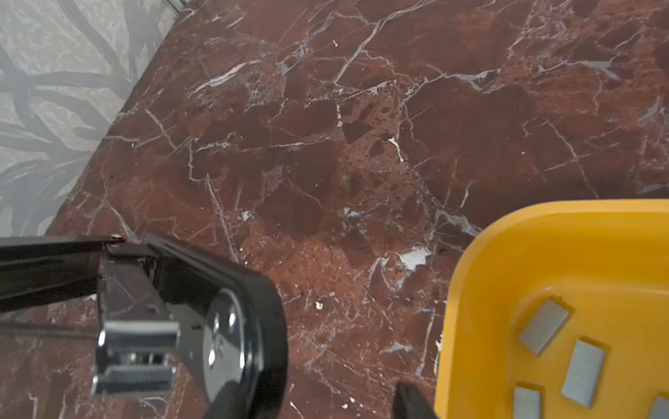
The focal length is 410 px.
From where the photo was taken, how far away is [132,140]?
574 millimetres

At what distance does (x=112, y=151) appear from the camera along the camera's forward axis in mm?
587

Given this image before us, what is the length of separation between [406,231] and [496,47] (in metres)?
0.17

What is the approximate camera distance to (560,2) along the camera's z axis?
326 millimetres

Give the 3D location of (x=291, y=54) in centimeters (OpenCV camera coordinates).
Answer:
(-5.2, -17.5, 47.8)

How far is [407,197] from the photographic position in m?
0.32

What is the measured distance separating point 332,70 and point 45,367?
423 mm

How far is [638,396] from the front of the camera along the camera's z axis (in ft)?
0.69

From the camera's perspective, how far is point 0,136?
1.875 feet

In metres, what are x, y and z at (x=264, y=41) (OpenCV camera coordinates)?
(-0.093, -0.206, 0.518)

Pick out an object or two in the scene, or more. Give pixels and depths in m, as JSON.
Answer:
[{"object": "yellow tray", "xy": [633, 214], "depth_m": 0.185}]

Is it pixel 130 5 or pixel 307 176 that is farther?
pixel 130 5

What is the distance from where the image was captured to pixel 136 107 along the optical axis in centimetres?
61.8

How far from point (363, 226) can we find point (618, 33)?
22.3 cm

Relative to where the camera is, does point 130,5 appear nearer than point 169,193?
No

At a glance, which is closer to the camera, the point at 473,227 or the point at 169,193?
the point at 473,227

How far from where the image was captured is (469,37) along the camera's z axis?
356mm

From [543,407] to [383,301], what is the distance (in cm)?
10.5
